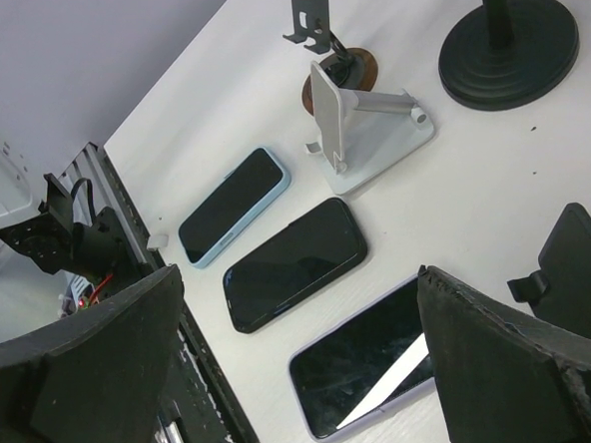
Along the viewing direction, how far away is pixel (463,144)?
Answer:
0.372 m
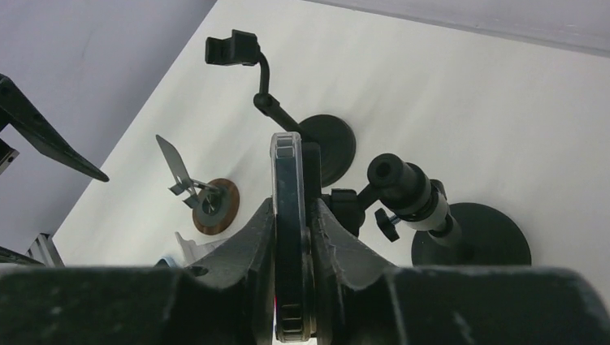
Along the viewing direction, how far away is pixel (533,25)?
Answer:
0.424 m
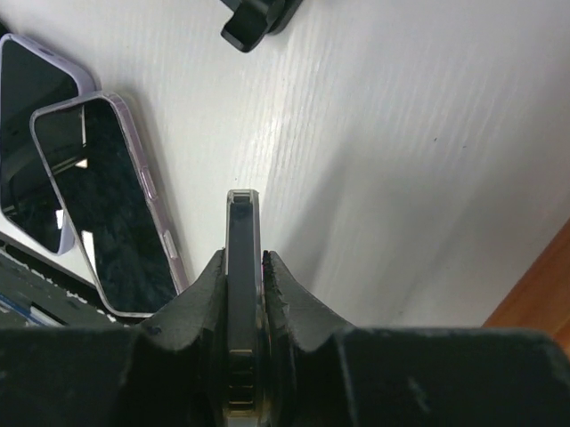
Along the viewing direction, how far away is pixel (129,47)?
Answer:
0.208 m
